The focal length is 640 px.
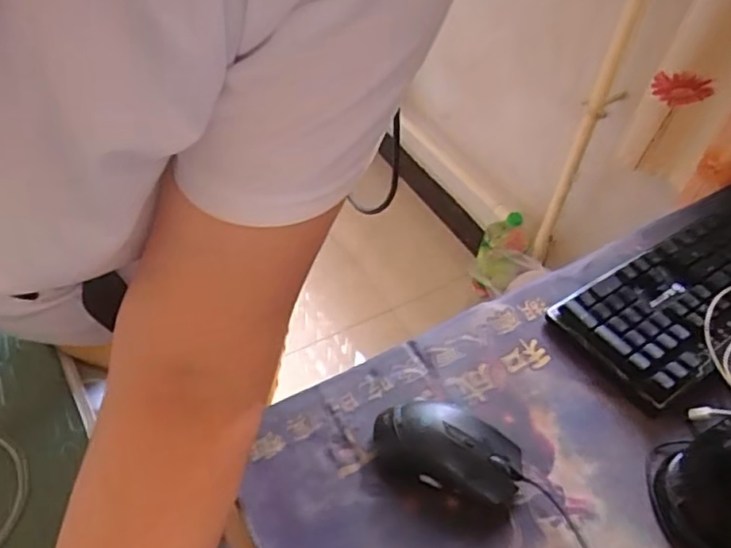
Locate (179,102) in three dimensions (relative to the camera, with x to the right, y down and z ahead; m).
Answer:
(-0.065, -0.060, 0.222)

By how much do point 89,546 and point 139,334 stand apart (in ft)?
0.329

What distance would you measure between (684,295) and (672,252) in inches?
2.13

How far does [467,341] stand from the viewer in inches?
23.00

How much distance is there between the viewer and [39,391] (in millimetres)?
718

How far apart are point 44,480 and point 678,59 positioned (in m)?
0.927

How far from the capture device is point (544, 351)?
1.910 ft

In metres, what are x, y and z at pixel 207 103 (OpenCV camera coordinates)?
(-0.056, -0.061, 0.226)

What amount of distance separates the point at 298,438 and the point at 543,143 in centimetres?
85.8

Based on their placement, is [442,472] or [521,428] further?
[521,428]

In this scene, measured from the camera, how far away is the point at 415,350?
574mm

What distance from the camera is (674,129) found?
91.6cm

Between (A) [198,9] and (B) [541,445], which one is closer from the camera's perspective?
(A) [198,9]

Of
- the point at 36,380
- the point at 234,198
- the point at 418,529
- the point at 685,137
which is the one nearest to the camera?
the point at 234,198

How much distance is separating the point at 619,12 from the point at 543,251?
44.9cm

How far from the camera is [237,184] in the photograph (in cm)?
24.6

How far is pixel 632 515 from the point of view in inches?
19.41

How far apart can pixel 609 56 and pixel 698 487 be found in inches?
27.87

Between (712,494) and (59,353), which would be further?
(59,353)

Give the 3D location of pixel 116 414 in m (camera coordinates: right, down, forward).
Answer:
(-0.125, 0.070, 0.319)

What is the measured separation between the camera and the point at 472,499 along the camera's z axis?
0.496 m

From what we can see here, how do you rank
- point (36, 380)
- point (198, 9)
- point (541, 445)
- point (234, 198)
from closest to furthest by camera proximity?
point (198, 9) < point (234, 198) < point (541, 445) < point (36, 380)

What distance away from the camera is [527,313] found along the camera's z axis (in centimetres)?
60.9
